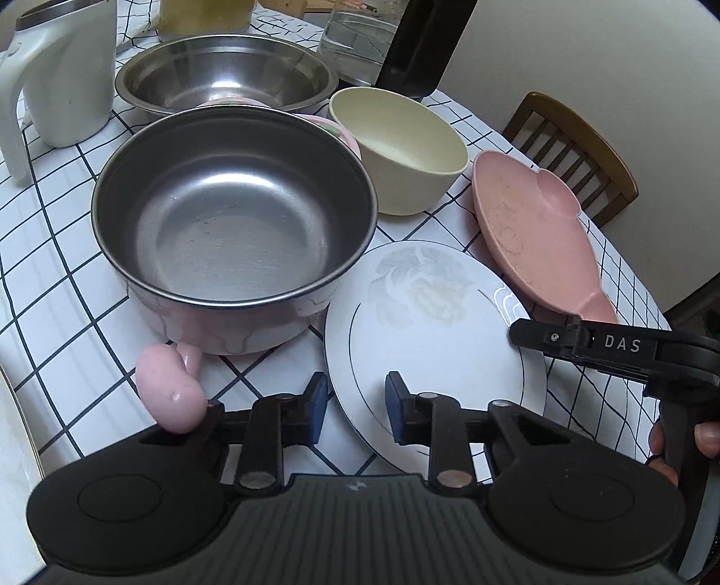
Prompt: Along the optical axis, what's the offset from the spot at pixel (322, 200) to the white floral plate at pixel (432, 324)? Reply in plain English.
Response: It's 4.0cm farther away.

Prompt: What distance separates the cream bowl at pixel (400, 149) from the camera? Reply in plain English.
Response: I'd estimate 26.9cm.

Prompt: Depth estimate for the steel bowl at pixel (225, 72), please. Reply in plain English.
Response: Somewhere near 26.3cm.

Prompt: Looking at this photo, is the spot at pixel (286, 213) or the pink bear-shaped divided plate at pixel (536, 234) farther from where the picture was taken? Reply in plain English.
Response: The pink bear-shaped divided plate at pixel (536, 234) sits farther back.

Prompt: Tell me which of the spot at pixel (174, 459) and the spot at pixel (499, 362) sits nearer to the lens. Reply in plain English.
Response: The spot at pixel (174, 459), I think.

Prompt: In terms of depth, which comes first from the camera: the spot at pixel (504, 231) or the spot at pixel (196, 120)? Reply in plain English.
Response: That's the spot at pixel (196, 120).

